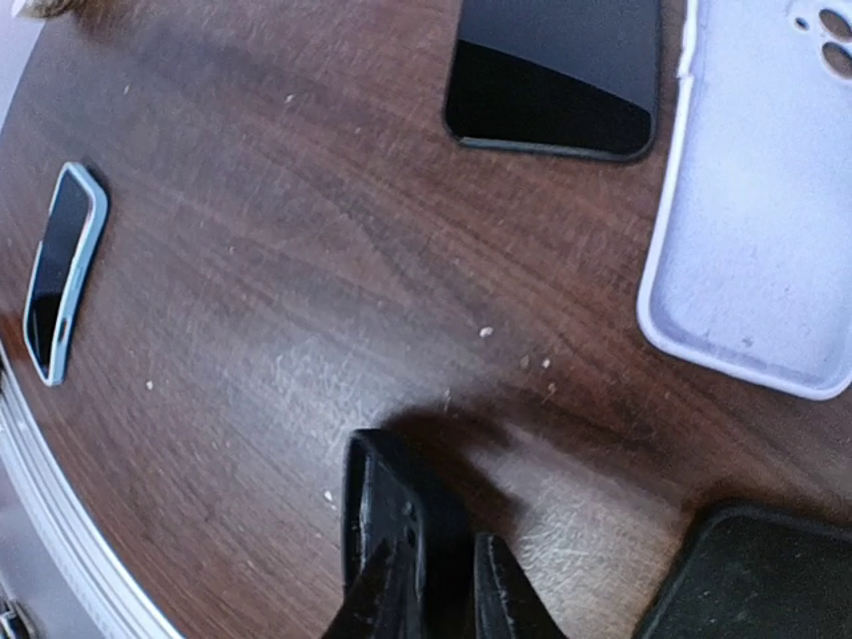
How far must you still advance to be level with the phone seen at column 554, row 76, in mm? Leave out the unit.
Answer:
88
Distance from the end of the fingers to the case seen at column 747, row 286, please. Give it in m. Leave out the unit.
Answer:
0.112
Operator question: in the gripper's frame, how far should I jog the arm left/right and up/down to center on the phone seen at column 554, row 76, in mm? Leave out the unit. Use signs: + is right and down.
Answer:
(+38, -106)
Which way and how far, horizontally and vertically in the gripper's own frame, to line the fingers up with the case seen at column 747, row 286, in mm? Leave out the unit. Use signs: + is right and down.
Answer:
(+91, -50)
